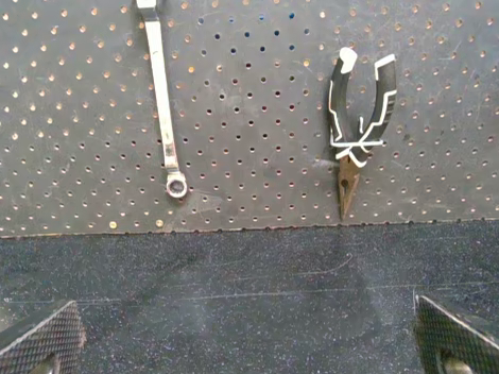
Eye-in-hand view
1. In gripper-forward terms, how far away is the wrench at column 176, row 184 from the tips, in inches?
About 9.8 inches along the axis.
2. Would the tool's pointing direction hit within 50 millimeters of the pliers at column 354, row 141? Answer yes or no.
no
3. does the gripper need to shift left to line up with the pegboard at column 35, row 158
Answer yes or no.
yes
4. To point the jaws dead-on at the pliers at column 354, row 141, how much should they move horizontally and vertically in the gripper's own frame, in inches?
The alignment correction needed for the pliers at column 354, row 141 in the gripper's own frame is 3.7 inches to the right and 1.2 inches down.
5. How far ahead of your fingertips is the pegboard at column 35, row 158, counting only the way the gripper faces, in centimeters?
24.3 centimeters ahead.
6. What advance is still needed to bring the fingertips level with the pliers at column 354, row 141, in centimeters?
Approx. 25.1 centimeters.
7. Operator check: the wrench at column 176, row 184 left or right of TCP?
Left!
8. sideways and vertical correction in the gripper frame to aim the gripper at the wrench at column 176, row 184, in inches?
The sideways and vertical offset from the gripper's axis to the wrench at column 176, row 184 is 3.2 inches to the left and 3.1 inches down.
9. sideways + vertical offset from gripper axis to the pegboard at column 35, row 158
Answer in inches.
Move 8.8 inches to the left and 2.0 inches down.
